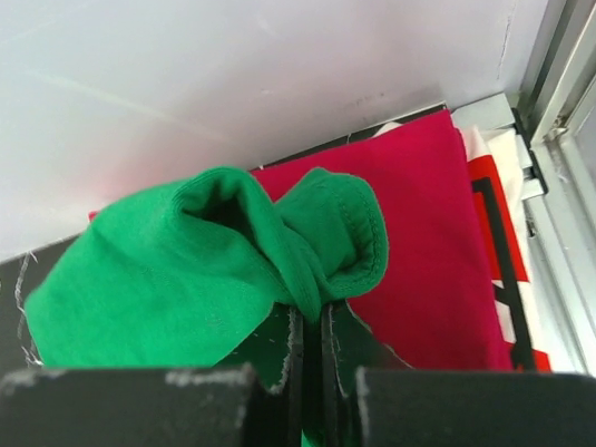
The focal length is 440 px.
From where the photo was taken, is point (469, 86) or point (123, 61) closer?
point (123, 61)

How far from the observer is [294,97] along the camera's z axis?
0.737ft

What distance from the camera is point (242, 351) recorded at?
0.09m

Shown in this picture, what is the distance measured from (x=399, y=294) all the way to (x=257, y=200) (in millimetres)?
117

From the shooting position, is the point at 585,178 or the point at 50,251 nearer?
the point at 585,178

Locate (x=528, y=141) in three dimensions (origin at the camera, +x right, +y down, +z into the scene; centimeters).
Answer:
(14.0, -5.0, 25.8)

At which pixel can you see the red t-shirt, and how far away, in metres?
[431, 231], 0.214 metres

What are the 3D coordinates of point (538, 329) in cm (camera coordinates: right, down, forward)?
(11.5, 5.0, 20.0)

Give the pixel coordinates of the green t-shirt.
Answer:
(158, 281)

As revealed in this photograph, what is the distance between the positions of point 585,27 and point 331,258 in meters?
0.14

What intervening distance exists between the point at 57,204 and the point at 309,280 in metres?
0.23

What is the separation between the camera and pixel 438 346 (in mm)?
202

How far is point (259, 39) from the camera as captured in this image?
17.8 centimetres

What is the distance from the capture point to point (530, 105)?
0.25 metres

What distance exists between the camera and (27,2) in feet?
0.46

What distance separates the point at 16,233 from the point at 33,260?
0.146 ft

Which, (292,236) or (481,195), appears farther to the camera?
(481,195)

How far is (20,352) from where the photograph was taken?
1.093 feet

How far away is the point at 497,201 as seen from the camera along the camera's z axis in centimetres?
21.8
